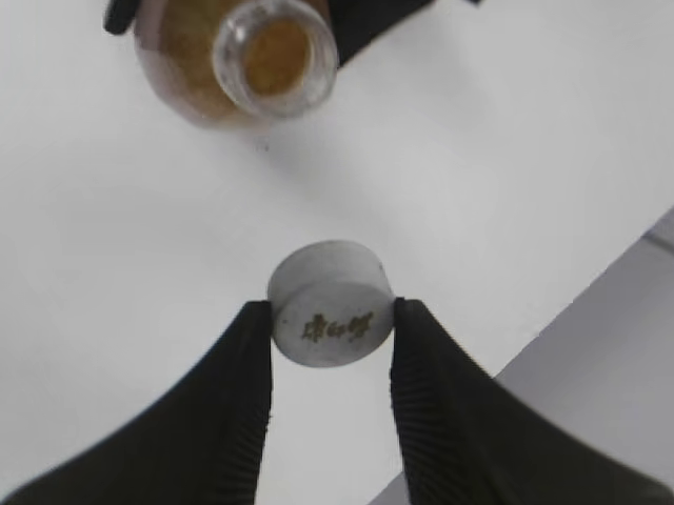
Input: Determine whether pixel (99,47) is located at a distance greater than 23 inches from the camera.
Output: No
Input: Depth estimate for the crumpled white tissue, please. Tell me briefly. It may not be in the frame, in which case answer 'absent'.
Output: absent
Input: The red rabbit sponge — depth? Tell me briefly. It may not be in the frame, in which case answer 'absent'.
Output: absent
Input: Who's closer to the camera, the cap or pixel (123,356)? Use a full sentence. It may not be in the frame, in which case answer 'absent'.
Output: In this photo, of the cap and pixel (123,356), the one closer to the camera is the cap.
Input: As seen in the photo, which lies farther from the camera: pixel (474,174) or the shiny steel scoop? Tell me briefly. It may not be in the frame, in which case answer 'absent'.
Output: absent
